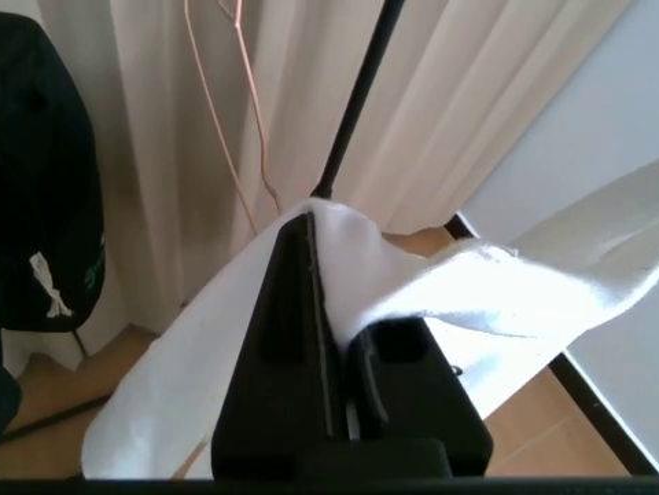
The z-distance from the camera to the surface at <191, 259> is 1146 millimeters.
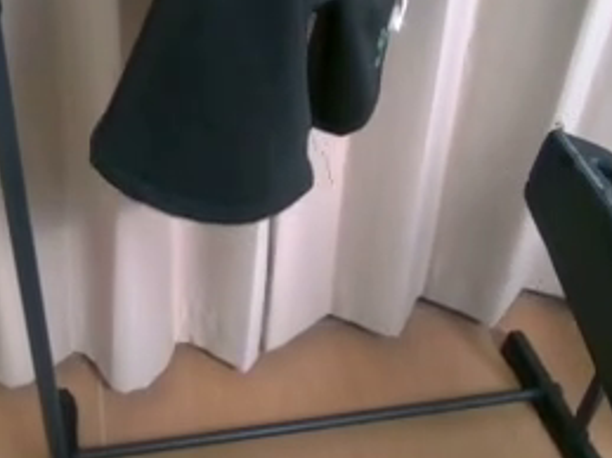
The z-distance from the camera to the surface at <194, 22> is 446 millimeters.
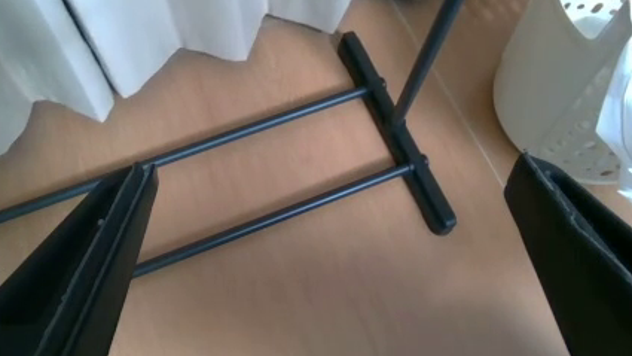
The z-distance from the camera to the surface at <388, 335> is 725 millimeters.
